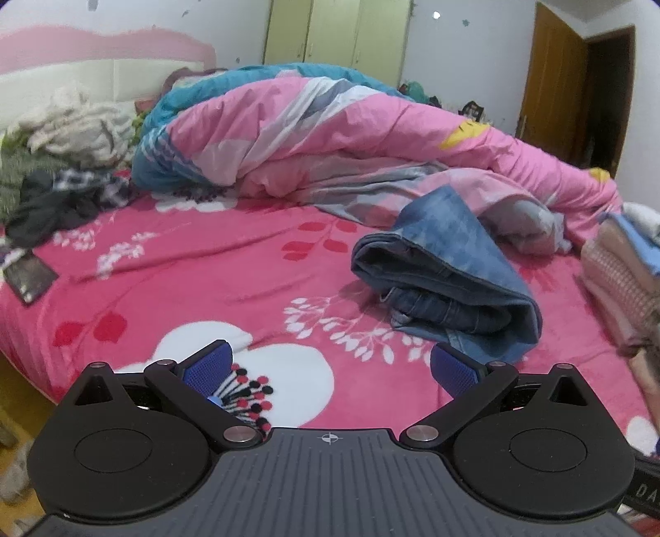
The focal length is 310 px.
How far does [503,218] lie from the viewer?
58.0 cm

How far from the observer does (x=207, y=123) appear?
0.52m

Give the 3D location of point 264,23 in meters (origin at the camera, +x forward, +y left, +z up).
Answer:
(1.718, 0.493, 1.860)

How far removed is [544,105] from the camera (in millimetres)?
1711

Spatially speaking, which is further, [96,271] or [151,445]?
[96,271]

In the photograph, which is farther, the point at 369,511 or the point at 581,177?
the point at 581,177

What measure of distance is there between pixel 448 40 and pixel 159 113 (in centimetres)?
241.2

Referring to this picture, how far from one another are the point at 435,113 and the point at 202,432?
2.308 ft

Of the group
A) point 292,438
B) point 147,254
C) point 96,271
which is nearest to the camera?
point 292,438

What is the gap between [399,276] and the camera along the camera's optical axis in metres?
0.36

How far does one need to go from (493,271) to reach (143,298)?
41.7 centimetres

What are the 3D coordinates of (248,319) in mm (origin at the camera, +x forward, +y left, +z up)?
(336, 91, -52)

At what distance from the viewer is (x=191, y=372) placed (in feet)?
0.33

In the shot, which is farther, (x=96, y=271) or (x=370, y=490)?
(x=96, y=271)

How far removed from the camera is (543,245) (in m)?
0.56

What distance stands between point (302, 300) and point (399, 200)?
32.8cm

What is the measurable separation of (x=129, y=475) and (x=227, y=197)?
67.8 centimetres

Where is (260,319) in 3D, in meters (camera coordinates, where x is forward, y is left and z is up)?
(0.339, 0.079, -0.053)

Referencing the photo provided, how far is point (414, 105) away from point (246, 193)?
16.42 inches

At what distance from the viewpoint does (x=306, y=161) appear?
0.60m

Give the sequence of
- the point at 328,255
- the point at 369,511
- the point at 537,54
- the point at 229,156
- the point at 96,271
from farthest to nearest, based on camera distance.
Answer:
the point at 537,54
the point at 229,156
the point at 328,255
the point at 96,271
the point at 369,511

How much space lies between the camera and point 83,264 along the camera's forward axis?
36.1cm

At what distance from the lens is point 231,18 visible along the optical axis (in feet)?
4.49
